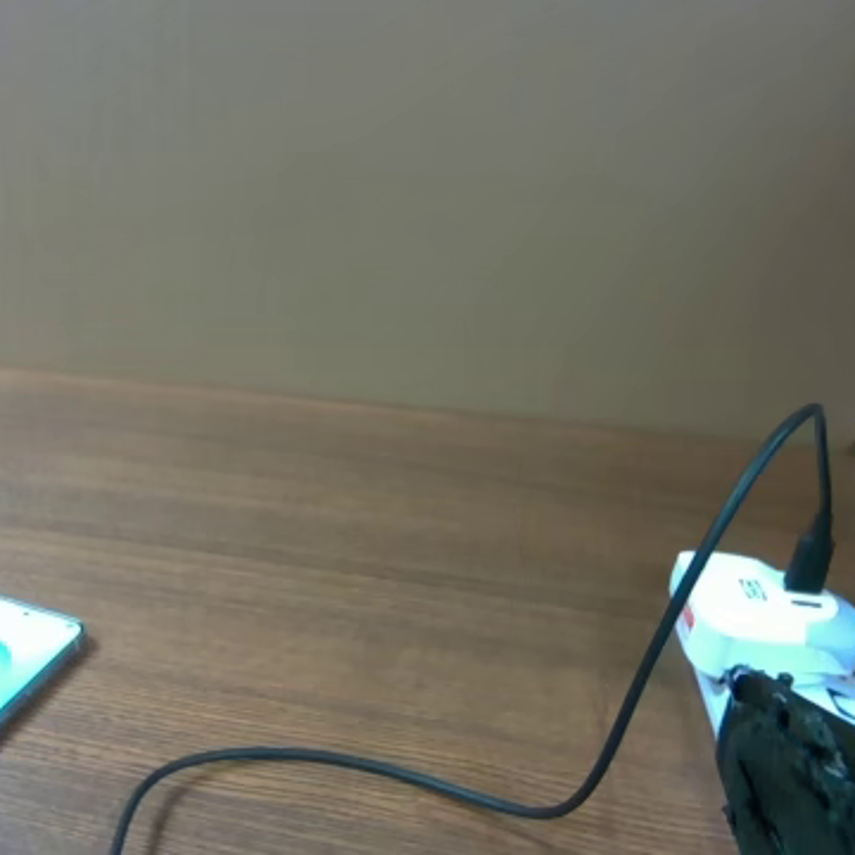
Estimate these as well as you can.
- the phone located at (17, 640) approach-axis distance ahead of gripper: 211 mm
- L/R of the phone located at (17, 640) w.r.t. gripper: Left
